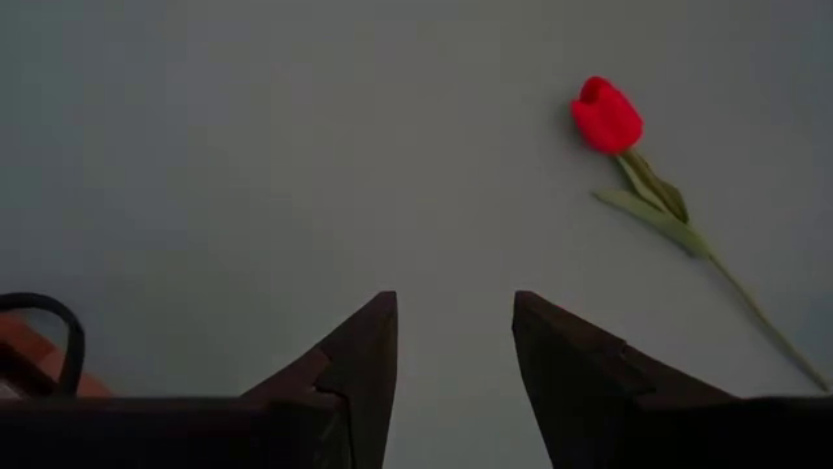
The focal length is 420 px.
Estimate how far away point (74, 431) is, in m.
0.035
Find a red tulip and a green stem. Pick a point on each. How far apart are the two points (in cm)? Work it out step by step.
Red tulip: pixel (608, 121), depth: about 24.9 cm
Green stem: pixel (788, 347), depth: about 33.8 cm
Difference in the image plane: about 24.4 cm
Depth difference = 33.8 - 24.9 = 8.9 cm
Distance = sqrt(difference in the image plane^2 + depth difference^2) = sqrt(24.4^2 + 8.9^2) = 26.0 cm
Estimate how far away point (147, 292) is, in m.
0.192
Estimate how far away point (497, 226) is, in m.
0.253
